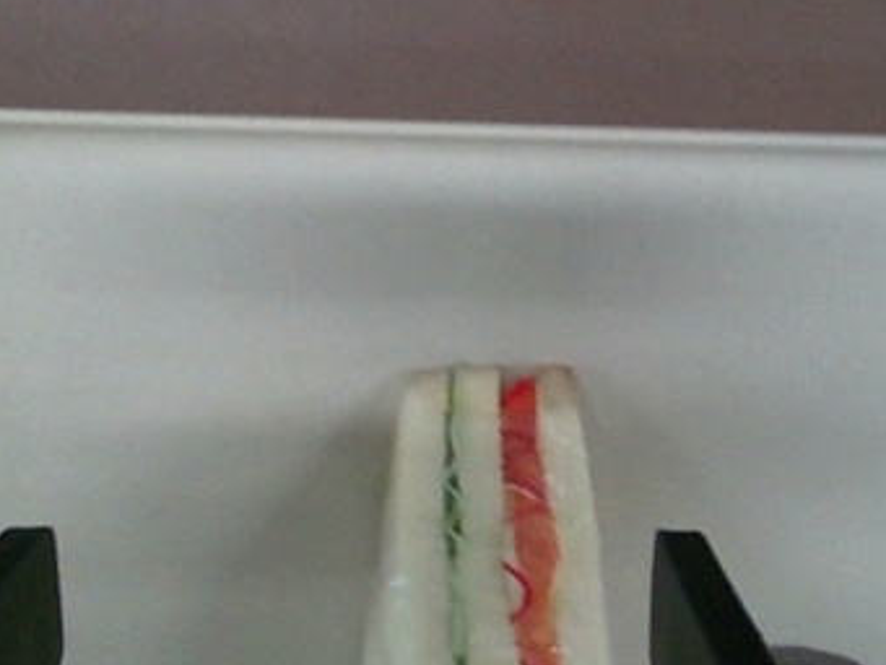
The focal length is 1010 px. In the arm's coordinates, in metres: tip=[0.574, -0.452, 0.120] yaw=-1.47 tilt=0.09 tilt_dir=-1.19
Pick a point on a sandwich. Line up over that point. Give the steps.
Sandwich: pixel (489, 601)
Spot straight below the gripper: (356, 349)
Offset right in the picture ≈ 0.031 m
Offset up in the picture ≈ -0.052 m
Picture right, in the arm's axes = (cos(yaw), sin(yaw)) = (cos(-1.47), sin(-1.47)) = (0.101, -0.995)
Picture up, in the arm's axes = (-sin(yaw), cos(yaw)) = (0.995, 0.101)
Move = offset right × picture right + offset up × picture up = 0.031 × (0.101, -0.995) + (-0.052) × (0.995, 0.101) = (-0.049, -0.036) m
Target = tip + move = (0.574, -0.452) + (-0.049, -0.036) = (0.525, -0.488) m
Length of the move = √((-0.049)² + (-0.036)²) = 0.061 m
Lined up already (within 0.02 m)? 0.061 ≥ 0.02, so no
